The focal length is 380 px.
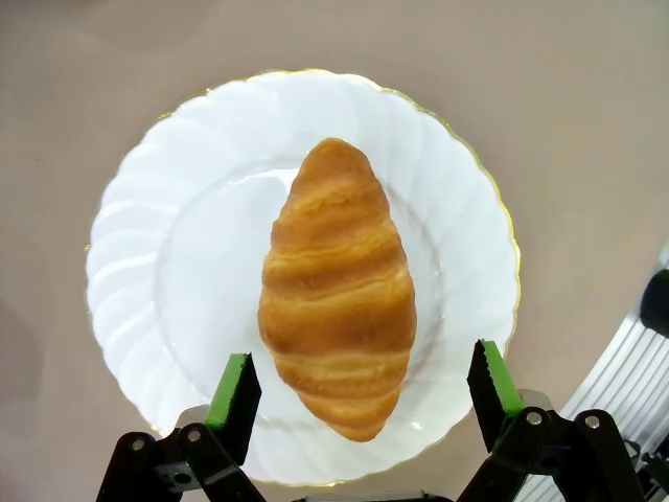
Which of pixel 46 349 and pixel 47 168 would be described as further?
pixel 46 349

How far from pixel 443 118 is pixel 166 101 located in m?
0.136

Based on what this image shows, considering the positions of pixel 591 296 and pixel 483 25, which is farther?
pixel 591 296

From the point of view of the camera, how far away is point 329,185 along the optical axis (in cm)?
14.8

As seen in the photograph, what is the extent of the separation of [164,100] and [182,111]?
0.075 ft

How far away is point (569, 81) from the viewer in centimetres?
16.7

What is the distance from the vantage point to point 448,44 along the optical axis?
0.163 meters

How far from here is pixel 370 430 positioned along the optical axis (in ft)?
0.565

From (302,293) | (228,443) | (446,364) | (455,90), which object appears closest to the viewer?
(228,443)

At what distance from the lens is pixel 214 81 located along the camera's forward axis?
0.538 ft

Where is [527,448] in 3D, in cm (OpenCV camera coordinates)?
(4.8, 4.8, 7.8)

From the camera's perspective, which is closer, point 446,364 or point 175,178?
point 175,178

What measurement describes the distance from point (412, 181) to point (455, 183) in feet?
0.066

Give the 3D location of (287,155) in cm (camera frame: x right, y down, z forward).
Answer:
(-2.1, -4.5, 16.5)

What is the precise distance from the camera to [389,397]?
0.164 meters

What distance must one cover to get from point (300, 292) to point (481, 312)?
0.097 m

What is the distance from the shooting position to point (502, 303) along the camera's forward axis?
0.594 ft

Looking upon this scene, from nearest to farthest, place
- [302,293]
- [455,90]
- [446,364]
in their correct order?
[302,293] < [455,90] < [446,364]

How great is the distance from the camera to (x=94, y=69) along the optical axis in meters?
0.158

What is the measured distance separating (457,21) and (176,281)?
0.194 m

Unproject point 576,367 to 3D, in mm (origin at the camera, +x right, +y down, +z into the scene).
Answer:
(160, 74, 209)

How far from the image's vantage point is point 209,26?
157 mm
